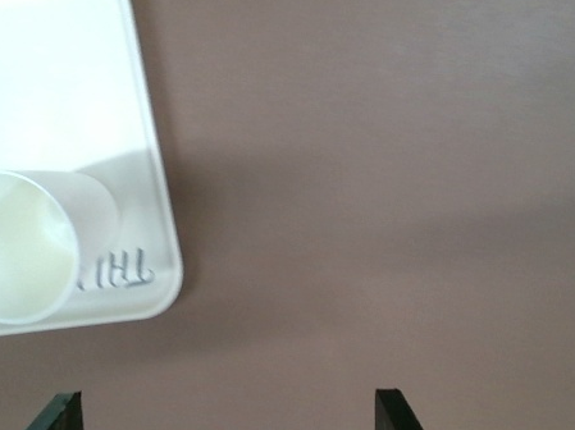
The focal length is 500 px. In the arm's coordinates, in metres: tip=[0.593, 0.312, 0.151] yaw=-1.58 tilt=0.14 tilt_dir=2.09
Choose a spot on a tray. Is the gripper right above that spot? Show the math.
Tray: at (4, 63)
Going straight down, the gripper lands at: (271, 265)
Gap right in the picture ~ -0.164 m
Gap up in the picture ~ 0.128 m
Picture right, in the arm's axes = (cos(yaw), sin(yaw)) = (cos(-1.58), sin(-1.58)) = (-0.009, -1.000)
Picture up, in the arm's axes = (-sin(yaw), cos(yaw)) = (1.000, -0.009)
Move = gap right * picture right + gap up * picture up = -0.164 * (-0.009, -1.000) + 0.128 * (1.000, -0.009) = (0.129, 0.163) m
New position = tip + move = (0.593, 0.312) + (0.129, 0.163) = (0.722, 0.475) m
Length of the move = sqrt(0.129**2 + 0.163**2) = 0.208 m
Lined up (within 0.02 m)? 0.208 >= 0.02, so no
